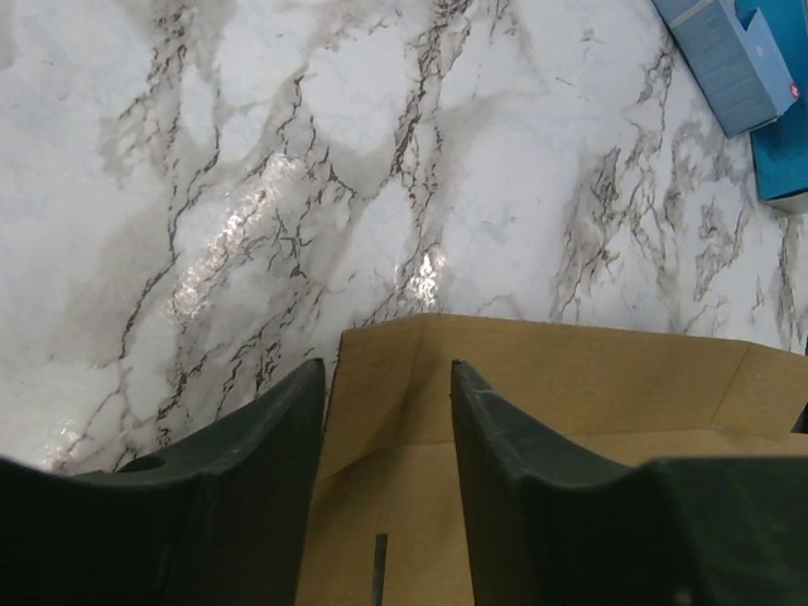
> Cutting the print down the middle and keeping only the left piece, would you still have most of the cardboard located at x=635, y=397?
no
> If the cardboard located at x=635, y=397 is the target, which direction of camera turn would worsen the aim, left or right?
left
